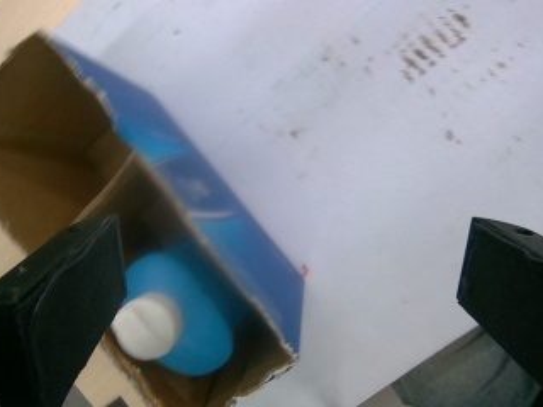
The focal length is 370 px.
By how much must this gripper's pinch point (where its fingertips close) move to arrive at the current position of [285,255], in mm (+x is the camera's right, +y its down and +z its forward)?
(10, 45, 259)

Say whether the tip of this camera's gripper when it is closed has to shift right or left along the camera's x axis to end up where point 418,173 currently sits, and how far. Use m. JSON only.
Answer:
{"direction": "right", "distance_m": 0.135}

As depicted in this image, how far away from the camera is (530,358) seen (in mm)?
76

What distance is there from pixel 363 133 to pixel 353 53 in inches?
2.96

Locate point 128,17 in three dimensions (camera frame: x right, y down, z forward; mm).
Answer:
(-145, -188, 364)

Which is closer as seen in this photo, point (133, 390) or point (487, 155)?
point (487, 155)

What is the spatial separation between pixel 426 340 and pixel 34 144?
40.2cm

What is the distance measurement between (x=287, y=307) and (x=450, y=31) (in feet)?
0.945

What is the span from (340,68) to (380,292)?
0.221 m

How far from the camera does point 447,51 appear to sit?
1.128 feet

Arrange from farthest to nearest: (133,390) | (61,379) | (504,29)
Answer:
(133,390) → (504,29) → (61,379)

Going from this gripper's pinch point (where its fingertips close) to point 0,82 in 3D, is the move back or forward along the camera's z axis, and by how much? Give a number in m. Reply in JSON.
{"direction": "forward", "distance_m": 0.106}

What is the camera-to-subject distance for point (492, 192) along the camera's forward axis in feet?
1.157

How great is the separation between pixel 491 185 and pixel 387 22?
0.180 metres

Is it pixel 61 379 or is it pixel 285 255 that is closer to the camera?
pixel 61 379

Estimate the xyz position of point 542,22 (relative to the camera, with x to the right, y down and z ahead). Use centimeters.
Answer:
(23.9, -16.0, 33.6)

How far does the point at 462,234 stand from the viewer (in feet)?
1.176

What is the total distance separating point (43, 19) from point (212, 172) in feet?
0.830

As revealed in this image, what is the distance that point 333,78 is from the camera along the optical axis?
354 mm

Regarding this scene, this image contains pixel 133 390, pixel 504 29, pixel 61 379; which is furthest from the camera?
pixel 133 390

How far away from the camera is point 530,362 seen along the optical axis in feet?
0.250

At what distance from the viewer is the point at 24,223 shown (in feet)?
0.766

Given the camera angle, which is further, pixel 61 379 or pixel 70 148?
pixel 70 148

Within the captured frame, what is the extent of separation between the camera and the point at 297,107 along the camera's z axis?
0.359 meters

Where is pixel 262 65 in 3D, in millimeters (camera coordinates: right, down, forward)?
(-10, -134, 358)

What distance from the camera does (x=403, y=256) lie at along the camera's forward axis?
1.196 ft

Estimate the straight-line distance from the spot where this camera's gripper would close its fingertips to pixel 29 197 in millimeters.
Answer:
227
